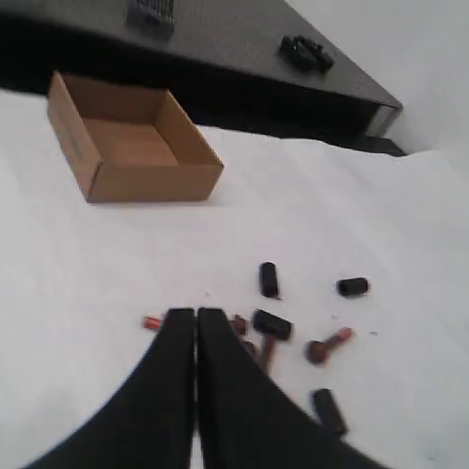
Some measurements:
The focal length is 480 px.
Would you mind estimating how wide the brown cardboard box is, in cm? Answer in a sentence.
It's about 15.7 cm across.
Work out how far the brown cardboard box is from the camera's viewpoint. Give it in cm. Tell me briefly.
55.6 cm or so.
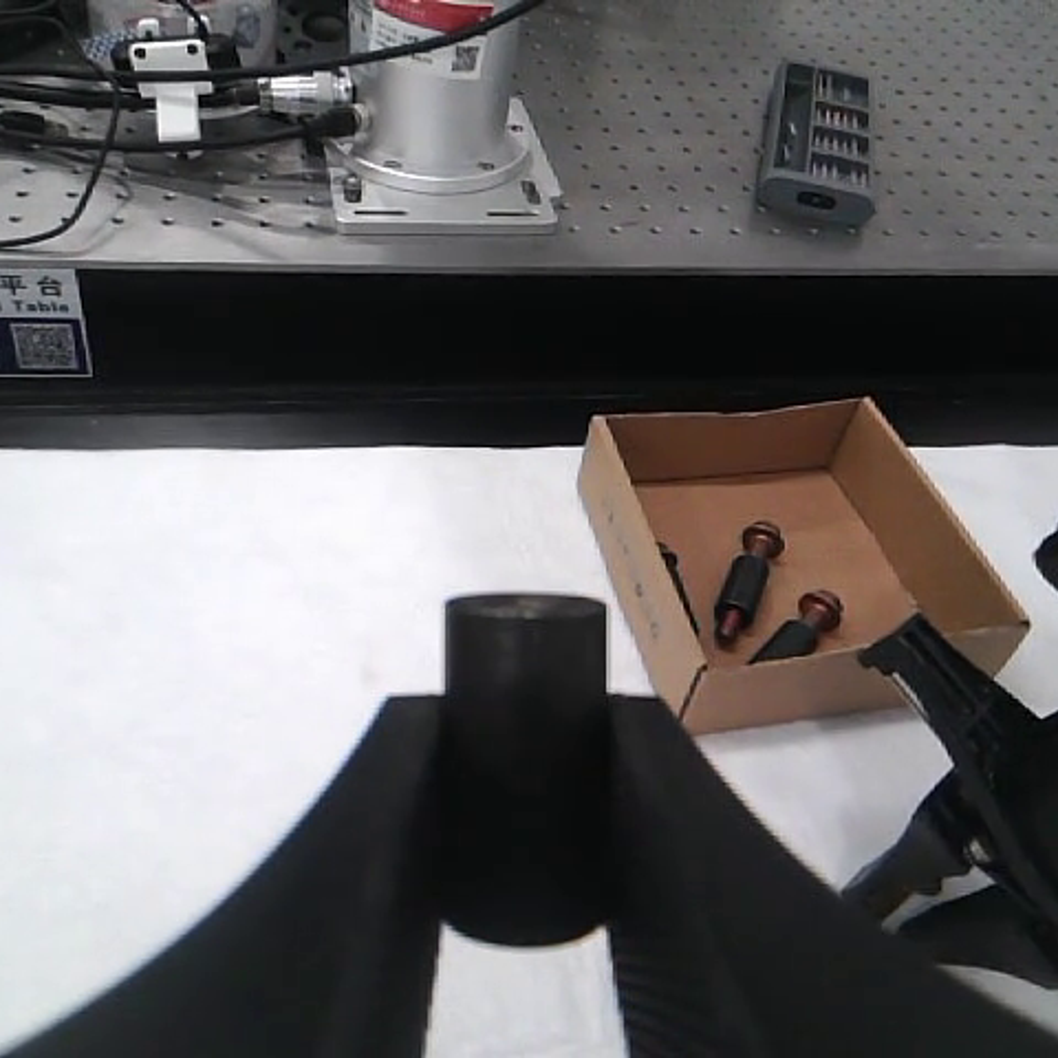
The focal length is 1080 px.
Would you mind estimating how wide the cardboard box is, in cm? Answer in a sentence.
It's about 15.7 cm across.
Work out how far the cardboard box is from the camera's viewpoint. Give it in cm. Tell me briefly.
57.1 cm or so.
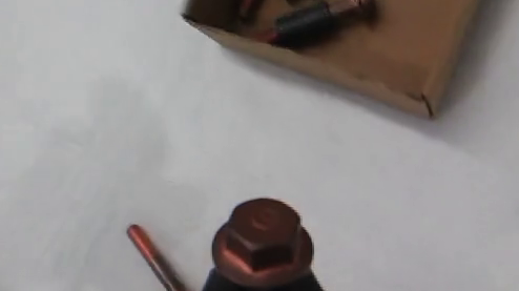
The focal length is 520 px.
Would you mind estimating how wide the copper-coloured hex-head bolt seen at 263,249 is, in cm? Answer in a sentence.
It's about 1.9 cm across.
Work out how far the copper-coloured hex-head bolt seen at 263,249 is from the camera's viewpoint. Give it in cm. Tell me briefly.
9.0 cm or so.
